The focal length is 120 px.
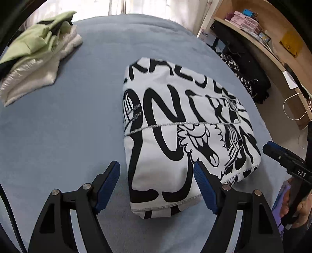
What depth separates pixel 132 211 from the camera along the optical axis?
4.80 inches

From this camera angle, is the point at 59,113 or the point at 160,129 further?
the point at 59,113

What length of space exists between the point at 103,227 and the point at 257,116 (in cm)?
61.4

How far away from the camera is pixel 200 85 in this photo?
0.779 feet

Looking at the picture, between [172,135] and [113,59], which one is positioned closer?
[172,135]

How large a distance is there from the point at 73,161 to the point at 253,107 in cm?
64.3

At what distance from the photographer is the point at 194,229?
0.15m

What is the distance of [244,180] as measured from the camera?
0.22 meters

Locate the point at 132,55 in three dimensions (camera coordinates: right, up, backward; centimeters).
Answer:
(-7.6, 25.6, -33.6)

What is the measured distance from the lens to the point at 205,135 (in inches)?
6.89

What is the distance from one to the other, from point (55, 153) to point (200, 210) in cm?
28.9

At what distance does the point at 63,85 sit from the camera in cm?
22.4

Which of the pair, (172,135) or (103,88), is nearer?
(172,135)

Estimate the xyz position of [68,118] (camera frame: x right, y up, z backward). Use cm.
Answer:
(-17.5, 2.8, -19.7)

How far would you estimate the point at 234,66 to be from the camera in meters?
0.67

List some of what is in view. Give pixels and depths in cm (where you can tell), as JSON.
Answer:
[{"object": "folded garment", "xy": [175, 120], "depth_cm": 17.0}, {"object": "blue-grey bed cover", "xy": [68, 126], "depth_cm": 19.2}, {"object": "wooden shelf", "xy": [259, 44]}]

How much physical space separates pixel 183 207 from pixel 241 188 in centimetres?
19.0

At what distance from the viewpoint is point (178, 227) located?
0.15m
